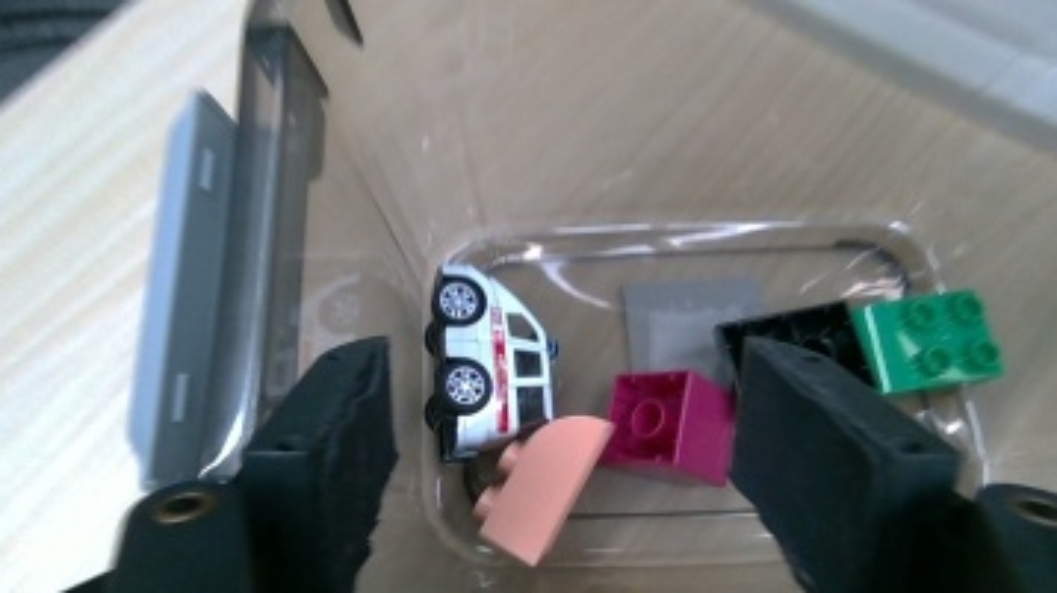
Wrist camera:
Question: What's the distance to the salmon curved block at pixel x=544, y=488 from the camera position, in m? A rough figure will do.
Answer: 0.19

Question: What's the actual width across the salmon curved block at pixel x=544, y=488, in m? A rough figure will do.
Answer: 0.03

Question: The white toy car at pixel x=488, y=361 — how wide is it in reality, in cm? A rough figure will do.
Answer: 4

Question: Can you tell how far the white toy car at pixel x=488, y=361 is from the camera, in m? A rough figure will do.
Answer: 0.20

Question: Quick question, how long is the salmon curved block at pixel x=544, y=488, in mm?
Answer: 45

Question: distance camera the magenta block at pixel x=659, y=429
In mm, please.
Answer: 205

